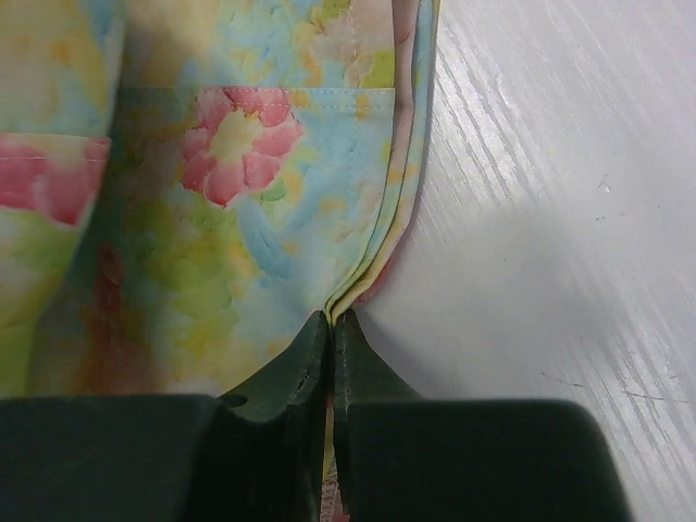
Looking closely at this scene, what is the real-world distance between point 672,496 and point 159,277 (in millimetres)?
166

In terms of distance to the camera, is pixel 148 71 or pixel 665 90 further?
pixel 148 71

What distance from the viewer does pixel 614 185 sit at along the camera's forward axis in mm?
111

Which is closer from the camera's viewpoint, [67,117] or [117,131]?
[67,117]

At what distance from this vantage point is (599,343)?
0.114 meters

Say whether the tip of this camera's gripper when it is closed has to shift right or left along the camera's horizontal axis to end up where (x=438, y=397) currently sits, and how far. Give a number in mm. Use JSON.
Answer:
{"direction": "right", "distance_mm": 32}

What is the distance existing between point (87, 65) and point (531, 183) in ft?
0.409

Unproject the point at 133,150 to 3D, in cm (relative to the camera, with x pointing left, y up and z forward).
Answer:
(7.6, 4.0, 14.9)

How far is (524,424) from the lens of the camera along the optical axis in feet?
0.106

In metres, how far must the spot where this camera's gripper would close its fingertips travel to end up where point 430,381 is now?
0.038

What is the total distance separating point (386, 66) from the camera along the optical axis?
0.122 meters

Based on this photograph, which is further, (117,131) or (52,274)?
(117,131)

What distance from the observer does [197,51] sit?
139 mm

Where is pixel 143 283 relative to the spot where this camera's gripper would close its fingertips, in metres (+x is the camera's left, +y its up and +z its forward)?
(0.068, 0.012, 0.002)

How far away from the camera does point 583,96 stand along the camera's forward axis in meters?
0.111

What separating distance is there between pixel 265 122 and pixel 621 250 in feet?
0.356

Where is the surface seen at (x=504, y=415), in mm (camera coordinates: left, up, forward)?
(-12, -12, 33)

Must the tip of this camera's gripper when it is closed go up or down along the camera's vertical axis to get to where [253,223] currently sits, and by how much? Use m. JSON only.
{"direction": "up", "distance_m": 0.032}

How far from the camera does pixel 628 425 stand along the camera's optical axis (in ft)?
0.379

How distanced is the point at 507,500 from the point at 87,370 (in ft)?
0.539

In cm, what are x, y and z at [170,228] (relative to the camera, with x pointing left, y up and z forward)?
(6.2, 1.2, 14.7)

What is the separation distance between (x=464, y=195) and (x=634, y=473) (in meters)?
0.089

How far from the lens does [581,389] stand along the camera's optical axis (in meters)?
0.117

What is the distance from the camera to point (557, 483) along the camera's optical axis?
30mm

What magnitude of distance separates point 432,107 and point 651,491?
0.122 meters
